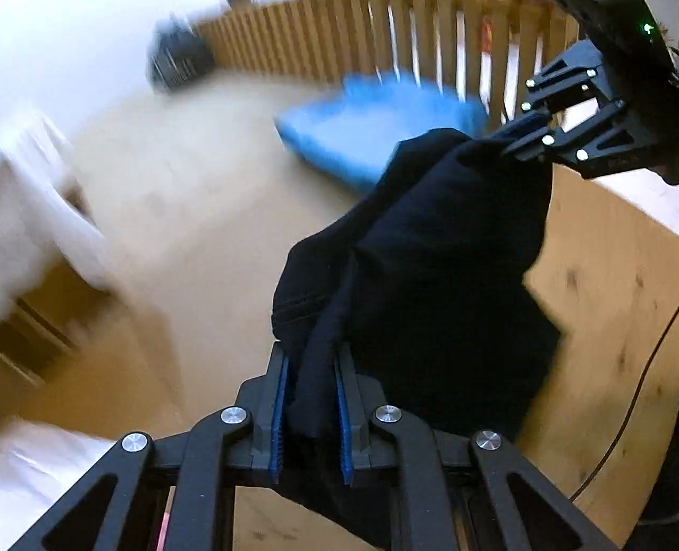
Can you see the blurred blue cushion-like slab? (Y/N)
Y
How far does the camera sit from pixel (286, 99)? A rough figure will do.
~735 millimeters
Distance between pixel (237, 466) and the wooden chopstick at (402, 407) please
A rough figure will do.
I don't see the wooden chopstick anywhere in the frame.
How far is pixel (225, 162) from where the picture was taken? A rough figure will do.
~582 millimeters
Find a slatted wooden fence. Give the pixel, then the depth in millimeters.
(370, 33), 632 millimeters
